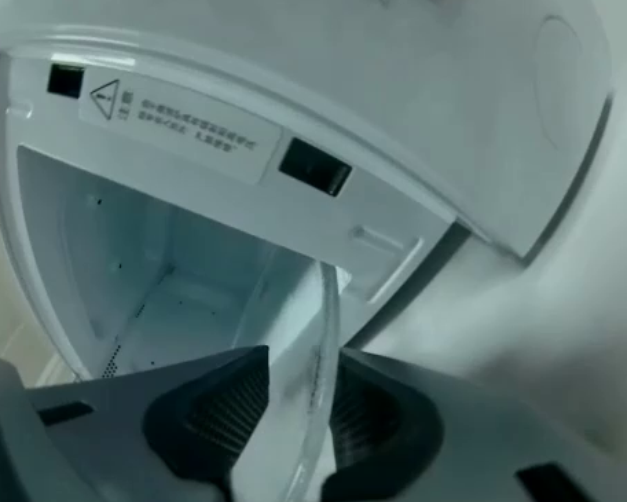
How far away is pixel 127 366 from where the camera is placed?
0.706ft

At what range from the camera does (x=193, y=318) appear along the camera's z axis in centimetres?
33.1

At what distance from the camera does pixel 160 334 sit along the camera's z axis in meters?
0.277

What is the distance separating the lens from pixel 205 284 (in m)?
0.386

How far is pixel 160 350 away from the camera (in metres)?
0.261
